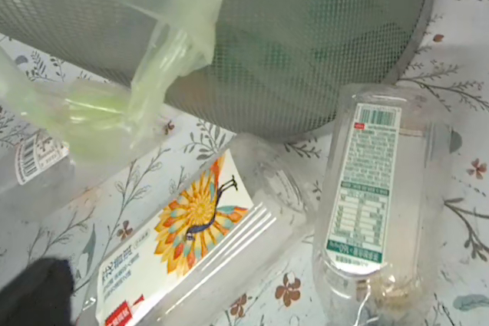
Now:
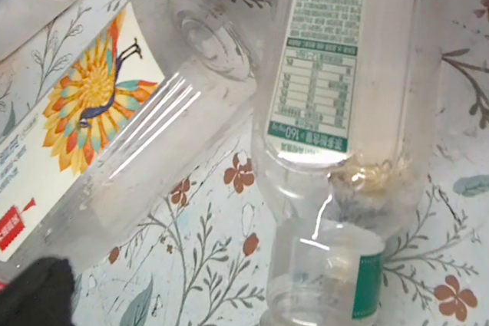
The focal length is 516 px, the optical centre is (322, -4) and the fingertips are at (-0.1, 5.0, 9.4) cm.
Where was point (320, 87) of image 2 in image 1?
[364, 216]
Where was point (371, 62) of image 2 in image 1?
[398, 201]
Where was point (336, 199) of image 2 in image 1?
[368, 306]
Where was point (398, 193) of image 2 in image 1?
[412, 307]
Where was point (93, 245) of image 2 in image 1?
out of view
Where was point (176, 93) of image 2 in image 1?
[259, 217]
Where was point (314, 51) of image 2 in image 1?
[360, 191]
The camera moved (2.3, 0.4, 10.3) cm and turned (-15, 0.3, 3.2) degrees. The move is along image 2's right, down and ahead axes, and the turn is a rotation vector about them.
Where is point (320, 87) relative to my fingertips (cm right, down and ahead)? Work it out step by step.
Match in image 1: (364, 216)
Lens distortion: small
Without the rotation = (364, 216) rotated by (15, -0.3, -3.2) degrees = (366, 67)
Parallax in x = 366 − 320 = 46 px
Pixels from centre = 366 − 322 = 44 px
Depth = (focal length × move right − pixels from centre × move ahead) / parallax = (516 × 2.3 − 44 × 10.3) / 46 = (1186.8 − 453.2) / 46 = 733.6 / 46 = 15.9 cm
Right of the camera = (x − centre x) × depth / focal length = (320 − 322) × 15.9 / 516 = -0.1 cm
Down from the camera = (y − centre y) × depth / focal length = (87 − (-4)) × 15.9 / 516 = 2.8 cm
From the fingertips = (right, down, depth) − fingertips = (-0.1, 2.8, 15.9) − (-0.1, 5.0, 9.4) = (0.0, -2.2, 6.5) cm
Between the fingers? no
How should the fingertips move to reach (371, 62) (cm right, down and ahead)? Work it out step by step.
Match in image 1: (398, 201)
Lens distortion: small
Without the rotation = (398, 201) rotated by (15, -0.3, -3.2) degrees = (397, 52)
Parallax in x = 397 − 371 = 26 px
Pixels from centre = 397 − 322 = 75 px
Depth = (focal length × move right − pixels from centre × move ahead) / parallax = (516 × 2.3 − 75 × 10.3) / 26 = (1186.8 − 772.5) / 26 = 414.3 / 26 = 15.9 cm
Right of the camera ≈ 1.5 cm
Down from the camera ≈ 1.9 cm
From the fingertips = (right, down, depth) − fingertips = (1.5, 1.9, 15.9) − (-0.1, 5.0, 9.4) = (1.6, -3.1, 6.5) cm
Between the fingers? no
